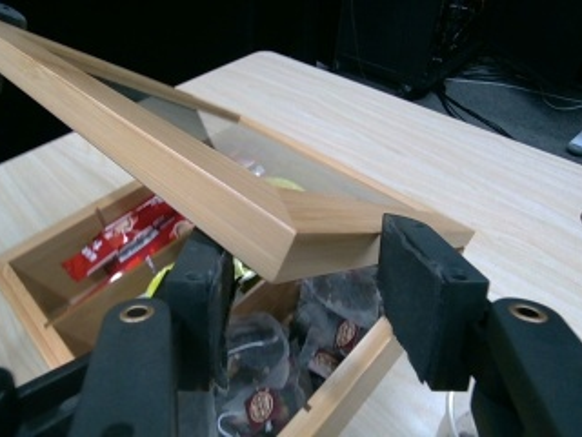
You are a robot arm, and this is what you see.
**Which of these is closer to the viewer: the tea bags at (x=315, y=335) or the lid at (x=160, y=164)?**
lid

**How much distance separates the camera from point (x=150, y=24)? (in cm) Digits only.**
99.9

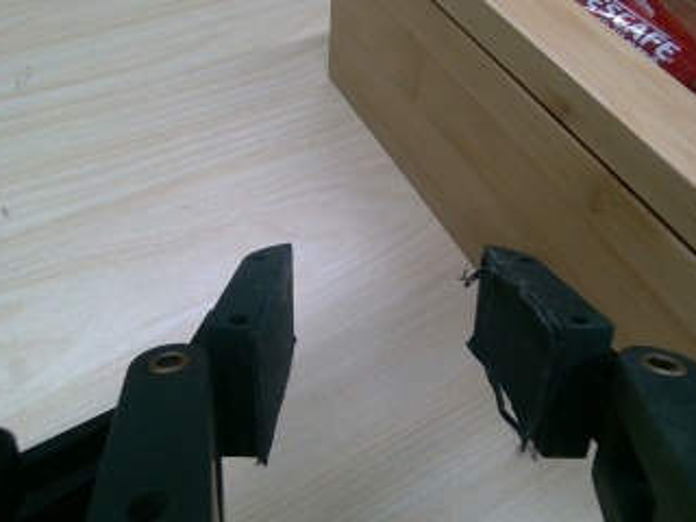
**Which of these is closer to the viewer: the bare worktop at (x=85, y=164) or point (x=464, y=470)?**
point (x=464, y=470)

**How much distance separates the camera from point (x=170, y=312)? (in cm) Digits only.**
16.8

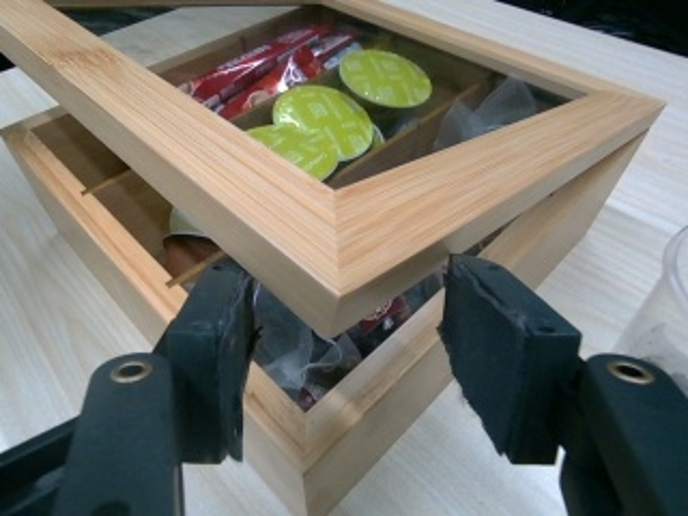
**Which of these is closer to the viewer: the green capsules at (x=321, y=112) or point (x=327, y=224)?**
point (x=327, y=224)

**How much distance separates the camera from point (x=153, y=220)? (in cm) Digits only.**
22.4

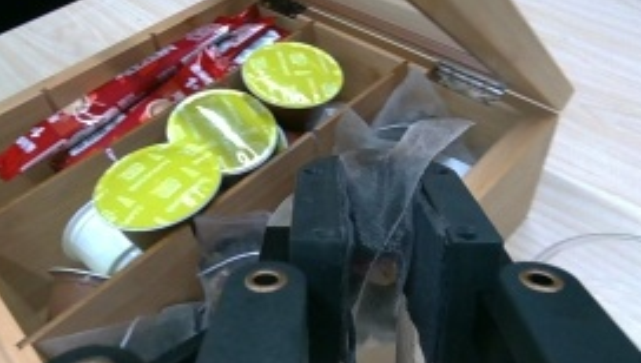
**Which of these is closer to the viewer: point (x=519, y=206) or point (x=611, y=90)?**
point (x=519, y=206)

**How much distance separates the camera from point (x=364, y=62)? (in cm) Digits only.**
28.7

